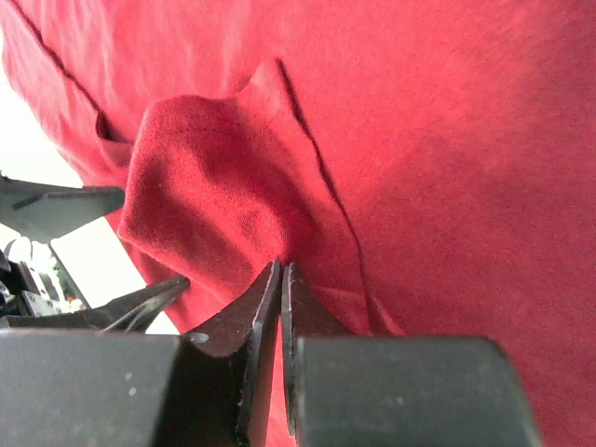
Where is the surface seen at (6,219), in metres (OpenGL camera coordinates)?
(-0.191, 0.006, -0.236)

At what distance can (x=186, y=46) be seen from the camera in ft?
0.595

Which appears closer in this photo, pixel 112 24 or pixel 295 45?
pixel 295 45

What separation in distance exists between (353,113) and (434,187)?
0.125 ft

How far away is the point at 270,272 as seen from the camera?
12.7 cm

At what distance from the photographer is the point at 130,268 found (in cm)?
35.1

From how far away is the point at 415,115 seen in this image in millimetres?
112

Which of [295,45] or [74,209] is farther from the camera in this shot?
[74,209]

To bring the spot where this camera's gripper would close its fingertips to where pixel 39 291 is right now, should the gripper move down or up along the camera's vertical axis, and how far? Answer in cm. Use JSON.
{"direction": "down", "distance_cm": 2.6}

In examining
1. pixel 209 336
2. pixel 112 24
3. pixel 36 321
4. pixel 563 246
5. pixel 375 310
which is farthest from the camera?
pixel 112 24

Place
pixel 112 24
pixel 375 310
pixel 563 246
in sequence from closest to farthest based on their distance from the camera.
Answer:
pixel 563 246 < pixel 375 310 < pixel 112 24

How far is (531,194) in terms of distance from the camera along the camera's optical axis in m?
0.097

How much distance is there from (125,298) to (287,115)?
0.518 ft

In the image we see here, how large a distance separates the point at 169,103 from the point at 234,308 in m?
0.099

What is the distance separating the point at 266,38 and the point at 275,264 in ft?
0.293

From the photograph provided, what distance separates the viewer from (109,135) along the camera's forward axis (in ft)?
0.934

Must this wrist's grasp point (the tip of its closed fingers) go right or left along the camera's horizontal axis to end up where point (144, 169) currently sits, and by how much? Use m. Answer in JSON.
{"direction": "left", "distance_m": 0.058}

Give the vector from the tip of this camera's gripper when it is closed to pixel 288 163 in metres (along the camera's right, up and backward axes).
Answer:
(0.002, 0.044, -0.004)

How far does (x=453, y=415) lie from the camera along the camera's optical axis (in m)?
0.029

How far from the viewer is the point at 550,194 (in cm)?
9.3

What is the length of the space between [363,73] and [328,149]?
3.1 cm

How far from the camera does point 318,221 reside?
0.499 feet

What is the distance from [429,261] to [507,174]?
3.8 cm

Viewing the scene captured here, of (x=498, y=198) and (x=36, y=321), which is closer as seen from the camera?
(x=498, y=198)

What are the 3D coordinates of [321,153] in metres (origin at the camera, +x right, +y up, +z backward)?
(0.009, 0.030, -0.143)

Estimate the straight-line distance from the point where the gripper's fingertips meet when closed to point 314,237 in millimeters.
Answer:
19

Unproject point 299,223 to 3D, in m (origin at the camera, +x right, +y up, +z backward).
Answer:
(0.000, 0.002, -0.150)
